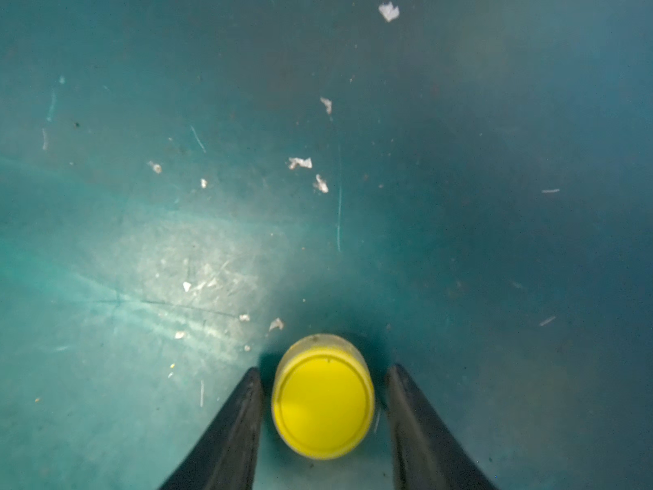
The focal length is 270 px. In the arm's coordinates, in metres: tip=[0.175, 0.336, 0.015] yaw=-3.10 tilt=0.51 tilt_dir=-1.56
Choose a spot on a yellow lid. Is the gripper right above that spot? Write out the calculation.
Yellow lid: pixel (323, 407)
Going straight down, the gripper lands at: (320, 387)
Gap right in the image ~ 0.001 m
Gap up in the image ~ 0.000 m
Image right, in the arm's axes = (cos(yaw), sin(yaw)) = (cos(-3.10), sin(-3.10)) = (-0.999, -0.042)
Image up, in the arm's axes = (-sin(yaw), cos(yaw)) = (0.042, -0.999)
Move = gap right * image right + gap up * image up = 0.001 * (-0.999, -0.042) + 0.000 * (0.042, -0.999) = (-0.001, 0.000) m
New position = tip + move = (0.175, 0.336) + (-0.001, 0.000) = (0.174, 0.336) m
Length of the move = sqrt((-0.001)**2 + 0.000**2) = 0.001 m
Lined up (within 0.02 m)? 0.001 < 0.02, so yes
